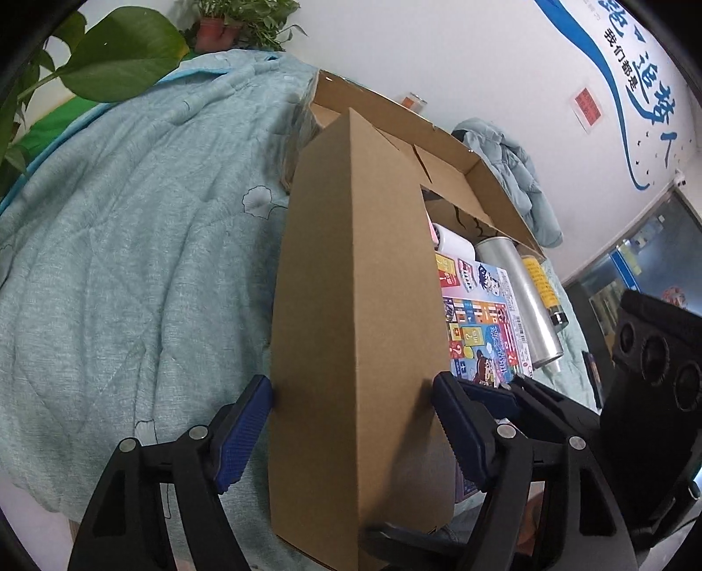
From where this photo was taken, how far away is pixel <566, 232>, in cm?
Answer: About 147.7 centimetres from the camera.
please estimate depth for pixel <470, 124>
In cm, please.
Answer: 67.6 centimetres or so.
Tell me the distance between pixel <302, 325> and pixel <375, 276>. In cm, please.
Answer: approx 3.7 centimetres
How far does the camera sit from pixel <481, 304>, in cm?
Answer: It's 20.1 centimetres away.
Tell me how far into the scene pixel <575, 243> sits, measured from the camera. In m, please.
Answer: It's 1.582 metres away.
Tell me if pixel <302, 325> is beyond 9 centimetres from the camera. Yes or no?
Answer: yes
